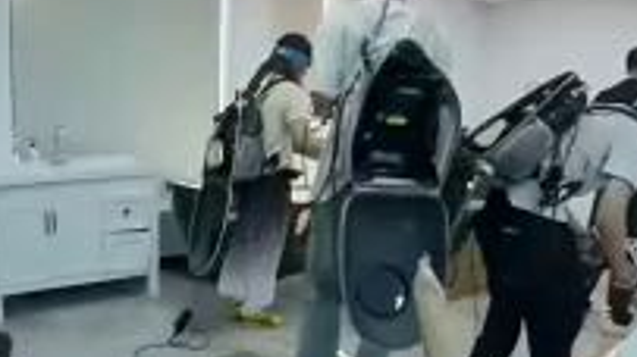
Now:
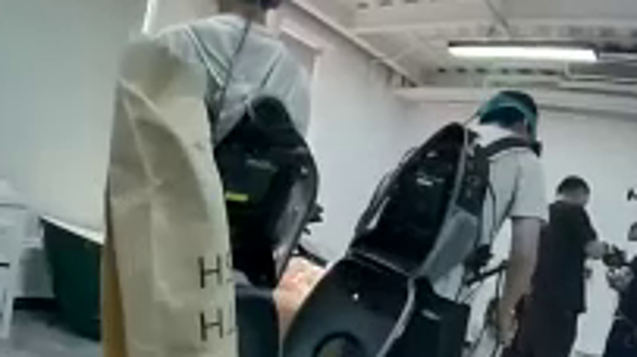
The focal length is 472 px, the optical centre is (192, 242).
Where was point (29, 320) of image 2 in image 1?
[171, 276]
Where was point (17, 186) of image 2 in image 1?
[137, 156]
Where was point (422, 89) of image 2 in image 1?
out of view
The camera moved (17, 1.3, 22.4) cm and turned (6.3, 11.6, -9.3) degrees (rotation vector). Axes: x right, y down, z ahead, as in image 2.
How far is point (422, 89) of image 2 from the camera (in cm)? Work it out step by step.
Match in image 1: out of view, so can't triangulate
Estimated depth ≈ 452.4 cm
